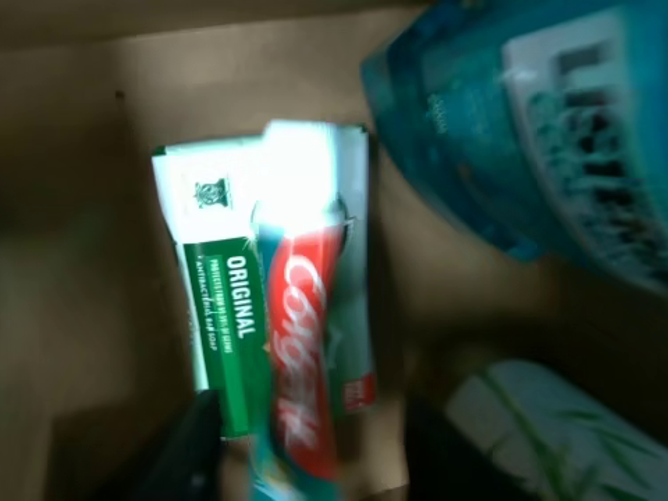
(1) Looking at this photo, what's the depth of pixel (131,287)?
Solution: 143 mm.
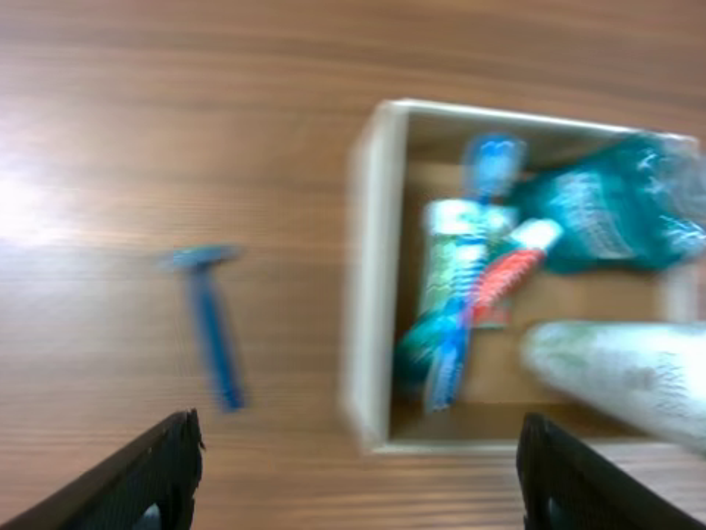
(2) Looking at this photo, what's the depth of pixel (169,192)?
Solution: 334 mm.
